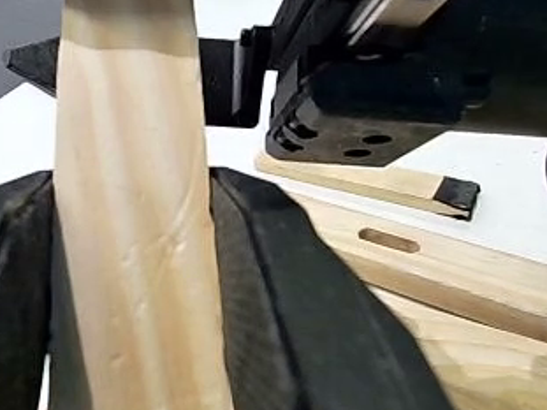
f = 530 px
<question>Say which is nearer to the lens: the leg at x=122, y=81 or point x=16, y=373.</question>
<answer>Point x=16, y=373</answer>
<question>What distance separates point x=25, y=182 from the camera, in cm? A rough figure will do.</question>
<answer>9 centimeters</answer>
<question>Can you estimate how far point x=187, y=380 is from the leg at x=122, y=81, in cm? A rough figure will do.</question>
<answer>5 centimeters</answer>
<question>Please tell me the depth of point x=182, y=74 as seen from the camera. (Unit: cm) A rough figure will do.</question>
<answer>10 centimeters</answer>
